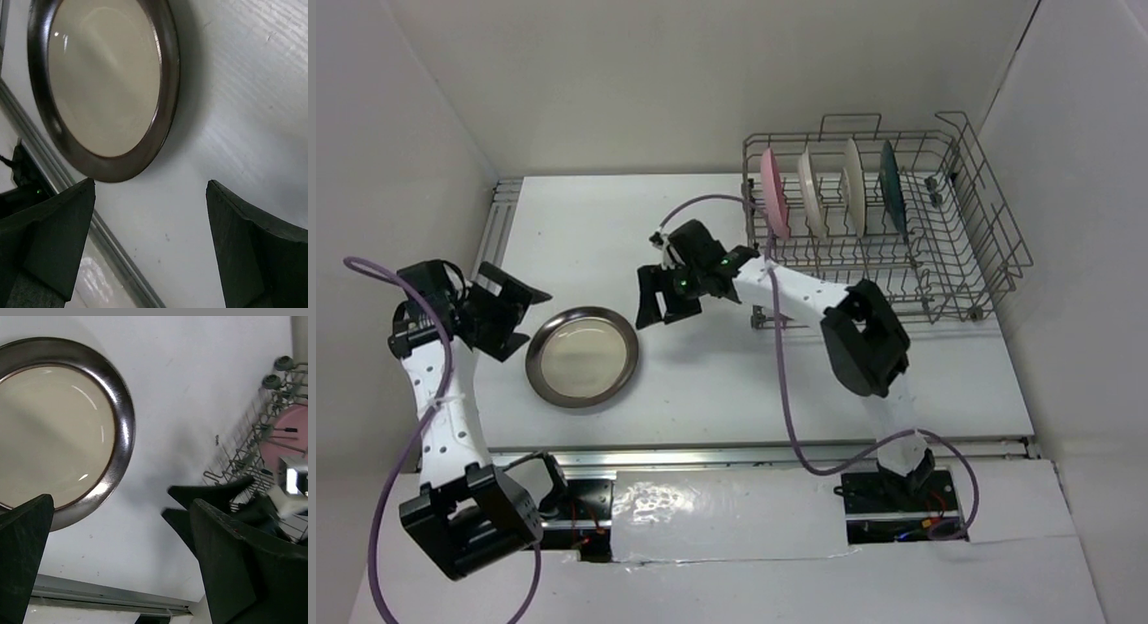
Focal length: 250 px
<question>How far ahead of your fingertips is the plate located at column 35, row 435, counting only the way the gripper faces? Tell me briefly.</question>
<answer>About 134 millimetres along the axis.</answer>
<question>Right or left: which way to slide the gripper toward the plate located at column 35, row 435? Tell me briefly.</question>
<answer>Looks like left.</answer>
